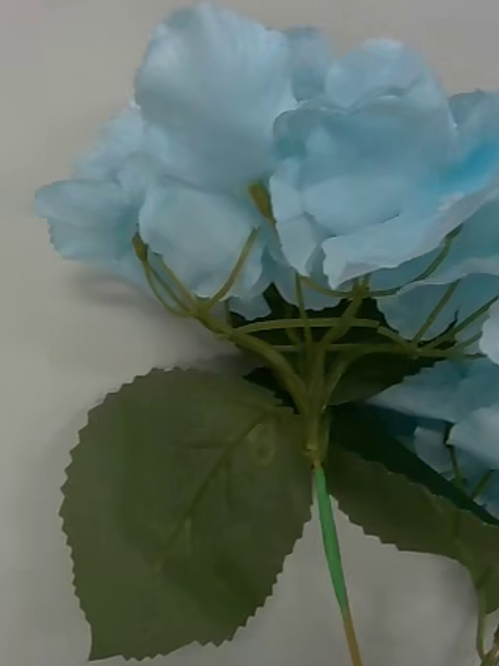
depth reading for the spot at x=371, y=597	0.23 meters
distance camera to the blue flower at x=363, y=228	0.15 meters
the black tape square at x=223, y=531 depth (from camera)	not in this picture
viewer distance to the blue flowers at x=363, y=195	0.15 meters
